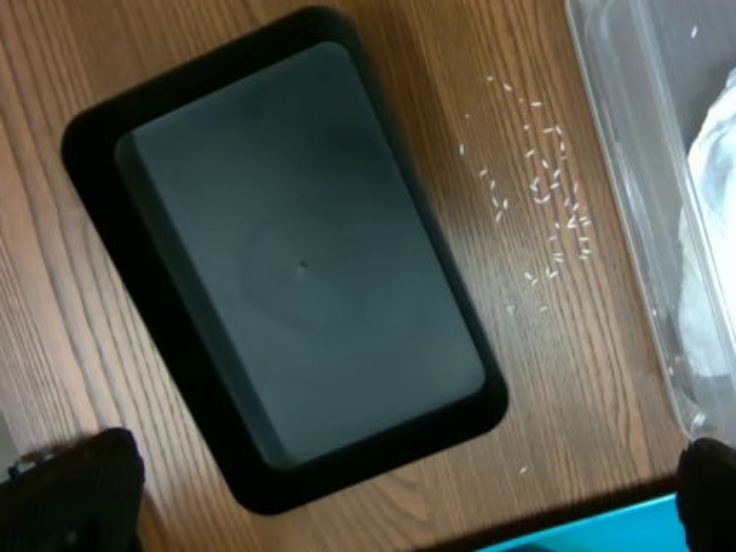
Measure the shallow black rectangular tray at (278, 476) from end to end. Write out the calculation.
Actual span ≈ 28.8 cm
Edges: (193, 60), (376, 473)
Span in pixels = √((376 − 193)² + (473 − 60)²) = 452 px
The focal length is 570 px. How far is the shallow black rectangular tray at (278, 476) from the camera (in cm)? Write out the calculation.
Distance = focal length × actual span / span in pixels = 570 × 28.8 / 452 = 36.3 cm
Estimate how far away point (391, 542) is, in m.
0.403
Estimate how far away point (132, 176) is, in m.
0.364
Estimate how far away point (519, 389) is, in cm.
38.4
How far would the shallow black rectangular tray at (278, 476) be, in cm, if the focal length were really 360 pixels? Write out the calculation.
Distance = focal length × actual span / span in pixels = 360 × 28.8 / 452 = 22.9 cm
